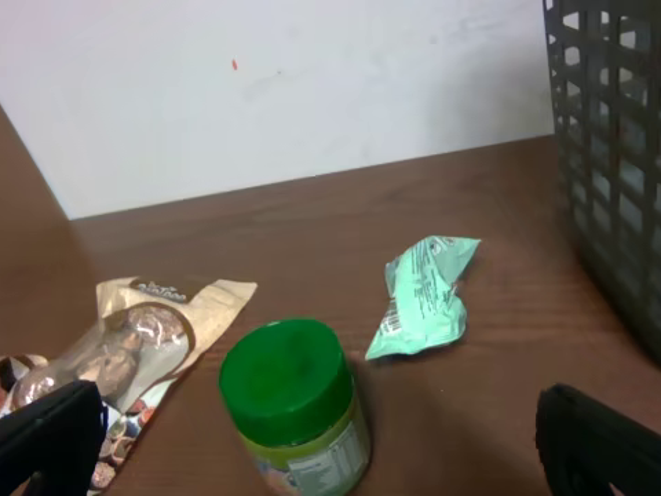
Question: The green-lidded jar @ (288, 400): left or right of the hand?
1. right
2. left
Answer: 2

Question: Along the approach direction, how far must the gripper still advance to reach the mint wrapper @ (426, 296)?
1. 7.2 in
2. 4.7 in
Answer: 1

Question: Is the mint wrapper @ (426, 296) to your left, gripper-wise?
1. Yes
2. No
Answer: 2

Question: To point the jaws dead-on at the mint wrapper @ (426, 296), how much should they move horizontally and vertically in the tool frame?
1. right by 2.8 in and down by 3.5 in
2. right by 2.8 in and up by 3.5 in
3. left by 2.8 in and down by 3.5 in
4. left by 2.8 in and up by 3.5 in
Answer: 1

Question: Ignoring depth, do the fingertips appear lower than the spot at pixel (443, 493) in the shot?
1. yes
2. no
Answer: 2

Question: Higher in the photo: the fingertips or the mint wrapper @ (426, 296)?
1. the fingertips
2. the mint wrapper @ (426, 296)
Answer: 2

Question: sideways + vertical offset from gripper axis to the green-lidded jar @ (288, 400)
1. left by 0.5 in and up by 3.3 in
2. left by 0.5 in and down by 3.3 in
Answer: 2

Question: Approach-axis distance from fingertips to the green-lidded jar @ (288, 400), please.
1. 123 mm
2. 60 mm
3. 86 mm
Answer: 3

